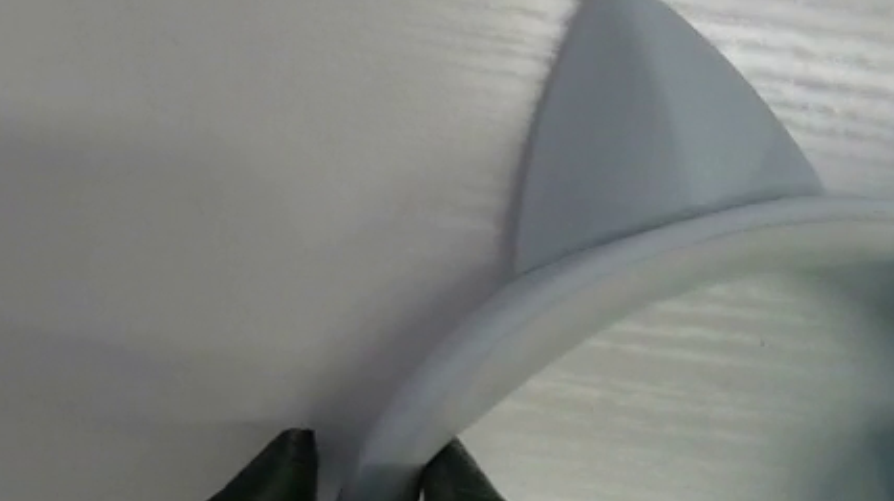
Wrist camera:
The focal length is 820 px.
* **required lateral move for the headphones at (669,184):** right
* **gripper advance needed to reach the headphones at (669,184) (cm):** 2.2
